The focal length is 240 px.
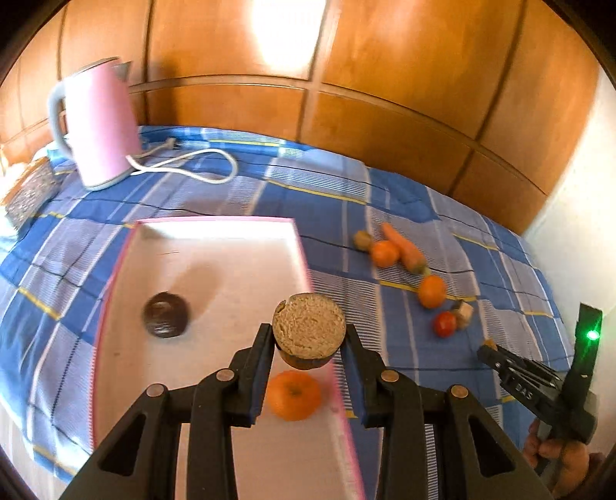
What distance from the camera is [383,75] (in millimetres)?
318

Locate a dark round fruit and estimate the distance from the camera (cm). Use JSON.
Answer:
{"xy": [166, 314], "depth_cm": 16.7}

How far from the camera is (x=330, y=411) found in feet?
0.511

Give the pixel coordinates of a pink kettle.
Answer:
(96,123)

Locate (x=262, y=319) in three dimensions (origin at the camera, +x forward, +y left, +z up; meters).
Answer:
(0.210, 0.040, -0.047)

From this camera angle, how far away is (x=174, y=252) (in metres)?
0.235

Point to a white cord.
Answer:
[193,162]

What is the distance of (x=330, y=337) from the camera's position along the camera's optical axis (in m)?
0.105

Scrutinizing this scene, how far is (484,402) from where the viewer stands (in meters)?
0.181

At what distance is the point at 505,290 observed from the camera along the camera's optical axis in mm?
323

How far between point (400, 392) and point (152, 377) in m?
0.184

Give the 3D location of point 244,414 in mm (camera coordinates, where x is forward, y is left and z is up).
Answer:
(63, 20, -47)

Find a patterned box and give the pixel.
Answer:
(29, 189)

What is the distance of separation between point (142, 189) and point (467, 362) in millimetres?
519

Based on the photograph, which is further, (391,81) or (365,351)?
(391,81)

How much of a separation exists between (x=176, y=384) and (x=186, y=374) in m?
0.012

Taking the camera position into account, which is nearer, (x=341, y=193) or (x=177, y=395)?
(x=177, y=395)

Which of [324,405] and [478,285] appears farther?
[478,285]

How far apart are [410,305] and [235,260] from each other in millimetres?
208

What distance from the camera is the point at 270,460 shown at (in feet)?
0.430

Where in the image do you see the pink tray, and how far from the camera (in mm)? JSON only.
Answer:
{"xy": [216, 269], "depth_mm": 234}

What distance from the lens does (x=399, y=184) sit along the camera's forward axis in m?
0.428
